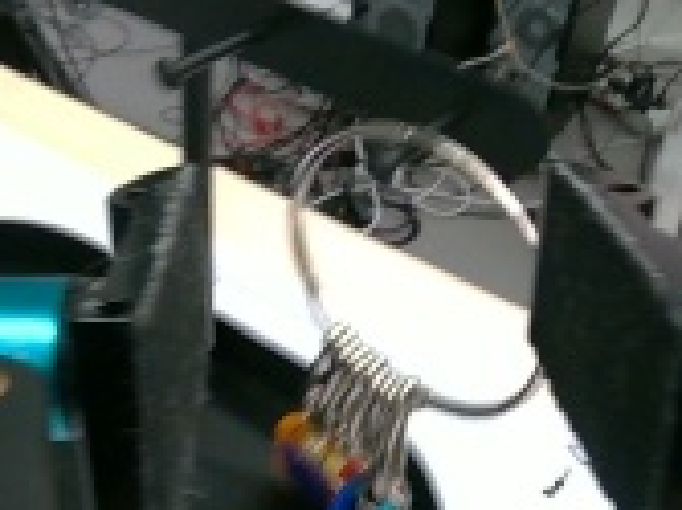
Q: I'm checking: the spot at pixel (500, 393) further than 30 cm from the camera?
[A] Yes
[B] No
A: A
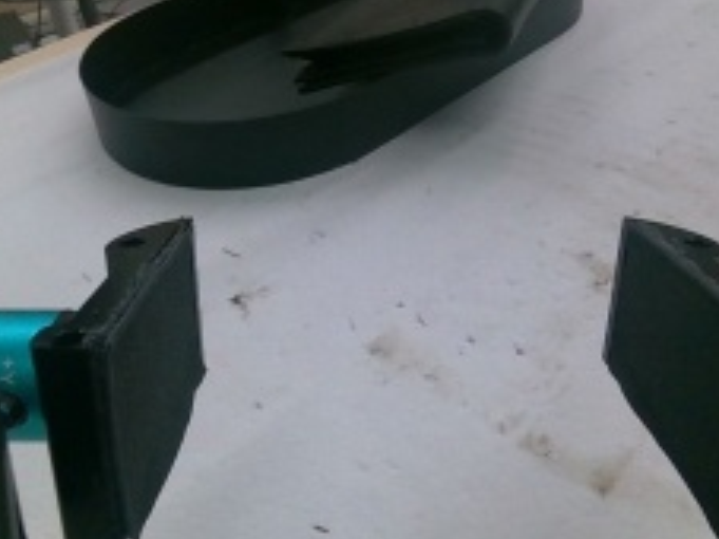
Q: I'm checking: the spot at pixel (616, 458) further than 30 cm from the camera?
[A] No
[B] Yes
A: A
